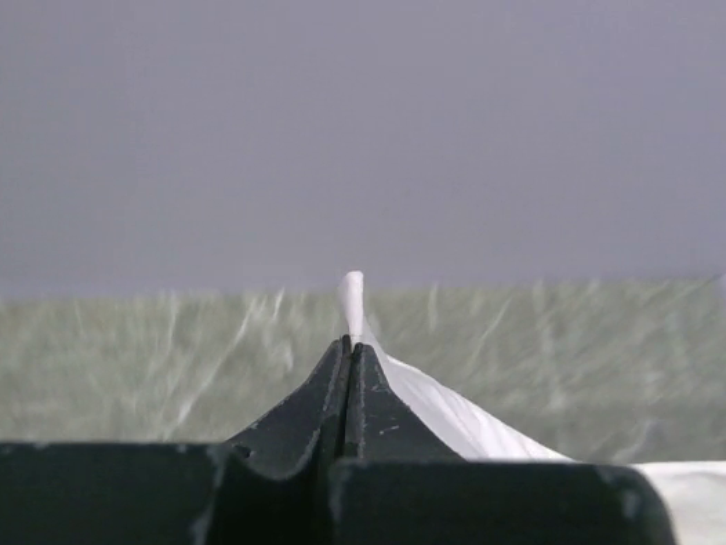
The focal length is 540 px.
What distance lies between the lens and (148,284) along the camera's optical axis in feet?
1.680

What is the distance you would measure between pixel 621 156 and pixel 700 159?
0.337ft

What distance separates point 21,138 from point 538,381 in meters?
0.530

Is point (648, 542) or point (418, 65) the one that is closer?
point (648, 542)

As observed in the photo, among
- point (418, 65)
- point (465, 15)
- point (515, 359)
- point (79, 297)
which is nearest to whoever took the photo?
point (465, 15)

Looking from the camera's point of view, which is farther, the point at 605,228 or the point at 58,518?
the point at 605,228

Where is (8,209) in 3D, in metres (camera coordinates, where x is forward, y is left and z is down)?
(0.400, 0.259, -0.046)

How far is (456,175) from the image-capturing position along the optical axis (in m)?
0.477

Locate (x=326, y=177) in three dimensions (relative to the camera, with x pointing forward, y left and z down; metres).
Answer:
(0.444, 0.029, -0.077)

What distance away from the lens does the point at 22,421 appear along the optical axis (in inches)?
16.72

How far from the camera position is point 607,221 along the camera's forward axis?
1.976ft

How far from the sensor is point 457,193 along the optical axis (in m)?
0.499

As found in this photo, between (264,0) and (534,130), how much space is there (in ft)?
0.803

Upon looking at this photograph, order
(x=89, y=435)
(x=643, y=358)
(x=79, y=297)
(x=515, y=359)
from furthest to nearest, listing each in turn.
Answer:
1. (x=643, y=358)
2. (x=515, y=359)
3. (x=79, y=297)
4. (x=89, y=435)

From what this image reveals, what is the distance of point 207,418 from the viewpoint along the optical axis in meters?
0.469

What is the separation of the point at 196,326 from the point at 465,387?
281mm

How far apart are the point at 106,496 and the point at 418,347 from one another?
1.817ft

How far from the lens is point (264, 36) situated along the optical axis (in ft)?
1.074

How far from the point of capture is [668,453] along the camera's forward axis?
23.68 inches

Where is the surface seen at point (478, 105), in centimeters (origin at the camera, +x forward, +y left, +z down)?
(41.1, -8.8, -12.7)

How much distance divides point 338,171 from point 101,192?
18.0 centimetres

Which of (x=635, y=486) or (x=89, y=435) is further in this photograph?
(x=89, y=435)

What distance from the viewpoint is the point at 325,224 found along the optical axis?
19.51 inches
